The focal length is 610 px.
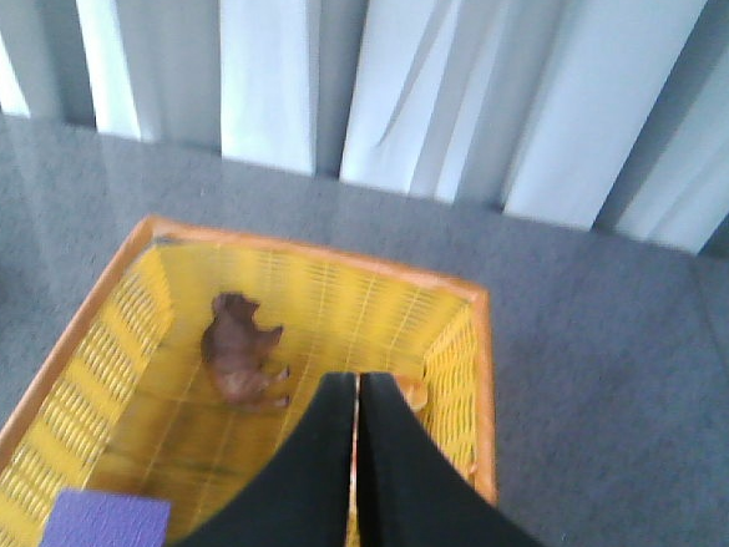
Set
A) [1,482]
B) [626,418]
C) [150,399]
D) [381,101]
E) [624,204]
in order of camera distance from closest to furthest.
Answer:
1. [1,482]
2. [150,399]
3. [626,418]
4. [381,101]
5. [624,204]

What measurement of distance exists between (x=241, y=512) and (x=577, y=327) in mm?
548

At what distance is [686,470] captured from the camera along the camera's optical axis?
0.489 meters

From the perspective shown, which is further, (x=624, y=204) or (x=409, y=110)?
(x=624, y=204)

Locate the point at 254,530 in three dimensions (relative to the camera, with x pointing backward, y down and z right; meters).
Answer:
(-0.064, 0.027, -0.011)

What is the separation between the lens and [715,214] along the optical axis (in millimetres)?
639

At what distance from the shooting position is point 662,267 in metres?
0.649

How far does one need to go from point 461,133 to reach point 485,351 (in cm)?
25.0

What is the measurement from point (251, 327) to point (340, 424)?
1.274 feet

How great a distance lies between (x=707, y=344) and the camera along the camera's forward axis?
0.586 m

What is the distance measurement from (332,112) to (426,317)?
24.8cm

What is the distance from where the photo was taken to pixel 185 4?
57.3 cm

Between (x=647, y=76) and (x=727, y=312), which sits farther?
(x=727, y=312)

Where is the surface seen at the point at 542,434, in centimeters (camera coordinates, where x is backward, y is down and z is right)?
(-49.0, 12.7, 14.1)

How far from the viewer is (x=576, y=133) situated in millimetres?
585

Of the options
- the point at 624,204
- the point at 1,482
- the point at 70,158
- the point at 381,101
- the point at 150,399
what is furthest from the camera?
the point at 624,204

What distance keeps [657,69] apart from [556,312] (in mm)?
227

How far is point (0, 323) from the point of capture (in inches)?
18.95

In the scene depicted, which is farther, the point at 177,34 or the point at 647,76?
the point at 177,34

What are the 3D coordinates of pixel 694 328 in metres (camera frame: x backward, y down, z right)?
(-0.597, 0.052, 0.316)

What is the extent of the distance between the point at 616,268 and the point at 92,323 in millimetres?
495

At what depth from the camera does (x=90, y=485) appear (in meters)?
0.395

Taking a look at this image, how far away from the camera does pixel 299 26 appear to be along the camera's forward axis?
53.4 centimetres
